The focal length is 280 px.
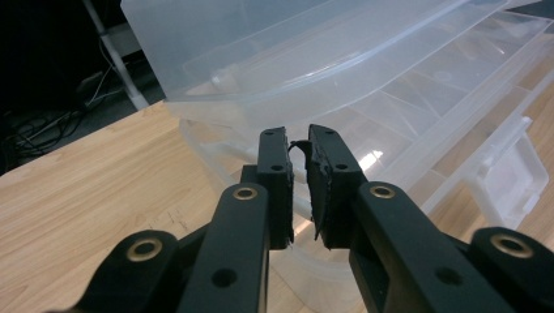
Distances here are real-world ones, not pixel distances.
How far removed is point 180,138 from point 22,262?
19.6 centimetres

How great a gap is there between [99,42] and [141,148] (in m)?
1.415

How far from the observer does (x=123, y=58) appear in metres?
1.778

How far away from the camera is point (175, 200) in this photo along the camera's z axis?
30.1cm

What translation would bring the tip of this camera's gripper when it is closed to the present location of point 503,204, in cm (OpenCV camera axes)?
(14.9, 3.1, 8.5)

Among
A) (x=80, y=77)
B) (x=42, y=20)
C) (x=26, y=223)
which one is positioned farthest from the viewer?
(x=80, y=77)

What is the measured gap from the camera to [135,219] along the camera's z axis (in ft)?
0.944

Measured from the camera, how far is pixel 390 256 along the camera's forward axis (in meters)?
0.060

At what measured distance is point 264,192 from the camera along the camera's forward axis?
0.258ft

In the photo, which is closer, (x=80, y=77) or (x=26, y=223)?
(x=26, y=223)

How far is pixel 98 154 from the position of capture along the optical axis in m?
0.359

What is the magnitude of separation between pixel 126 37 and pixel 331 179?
1.654 m

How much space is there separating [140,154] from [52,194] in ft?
0.332

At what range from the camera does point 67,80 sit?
4.569 ft

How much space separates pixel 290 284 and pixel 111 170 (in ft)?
0.824

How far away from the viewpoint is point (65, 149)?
14.58 inches

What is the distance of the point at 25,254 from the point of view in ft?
0.884

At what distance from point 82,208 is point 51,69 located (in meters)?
1.427

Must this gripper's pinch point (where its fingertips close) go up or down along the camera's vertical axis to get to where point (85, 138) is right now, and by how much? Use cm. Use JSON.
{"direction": "up", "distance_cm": 2.6}

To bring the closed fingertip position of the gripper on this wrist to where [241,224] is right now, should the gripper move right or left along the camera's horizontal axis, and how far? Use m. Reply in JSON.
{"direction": "left", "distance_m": 0.018}

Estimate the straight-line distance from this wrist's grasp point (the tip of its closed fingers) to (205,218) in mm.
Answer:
198

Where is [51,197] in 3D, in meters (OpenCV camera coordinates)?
(-0.253, 0.046, 0.316)

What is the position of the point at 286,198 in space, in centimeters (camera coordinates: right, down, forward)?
(0.3, 1.3, 8.8)

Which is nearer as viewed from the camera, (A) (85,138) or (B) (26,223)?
(B) (26,223)

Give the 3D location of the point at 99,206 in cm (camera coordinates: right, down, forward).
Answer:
(-19.0, 5.4, 30.2)

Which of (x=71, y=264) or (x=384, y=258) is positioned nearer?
(x=384, y=258)

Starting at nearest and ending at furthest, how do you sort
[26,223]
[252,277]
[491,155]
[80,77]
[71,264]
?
1. [252,277]
2. [491,155]
3. [71,264]
4. [26,223]
5. [80,77]
